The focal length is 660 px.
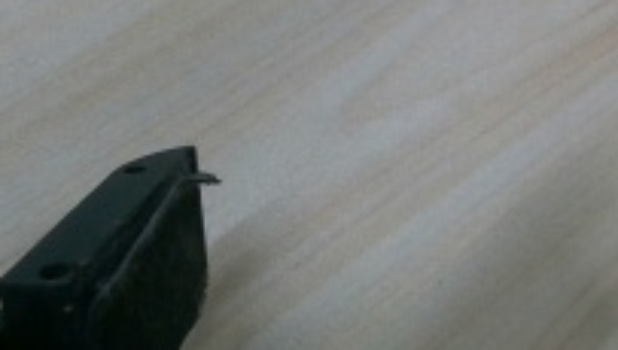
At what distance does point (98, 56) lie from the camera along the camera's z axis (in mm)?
131

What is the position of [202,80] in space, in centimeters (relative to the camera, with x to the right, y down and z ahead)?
(-2.0, -1.8, 12.8)

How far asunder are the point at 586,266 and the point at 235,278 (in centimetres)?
6.0

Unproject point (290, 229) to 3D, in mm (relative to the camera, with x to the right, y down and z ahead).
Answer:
(-3, 9, 117)

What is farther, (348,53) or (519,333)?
(348,53)

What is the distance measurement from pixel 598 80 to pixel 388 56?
1.66 inches

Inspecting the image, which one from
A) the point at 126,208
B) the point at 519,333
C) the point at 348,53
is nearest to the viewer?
the point at 126,208

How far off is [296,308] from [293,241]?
11mm

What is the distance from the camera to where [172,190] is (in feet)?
0.276

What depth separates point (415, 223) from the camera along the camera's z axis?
0.381 ft

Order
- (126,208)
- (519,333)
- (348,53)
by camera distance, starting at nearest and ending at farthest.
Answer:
(126,208)
(519,333)
(348,53)

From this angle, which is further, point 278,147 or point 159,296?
point 278,147

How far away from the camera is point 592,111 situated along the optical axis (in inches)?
4.84

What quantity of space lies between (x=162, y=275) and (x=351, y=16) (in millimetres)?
72

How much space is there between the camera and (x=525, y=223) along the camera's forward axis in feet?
0.378

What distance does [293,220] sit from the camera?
11.7cm

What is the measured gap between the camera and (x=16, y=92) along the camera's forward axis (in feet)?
0.421

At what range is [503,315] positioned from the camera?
11.0 cm

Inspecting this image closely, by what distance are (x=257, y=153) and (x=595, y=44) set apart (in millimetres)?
72

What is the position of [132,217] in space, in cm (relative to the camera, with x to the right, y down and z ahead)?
(-1.9, 0.5, 7.5)

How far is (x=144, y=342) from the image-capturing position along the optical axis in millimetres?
76

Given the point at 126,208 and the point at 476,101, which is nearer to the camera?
the point at 126,208
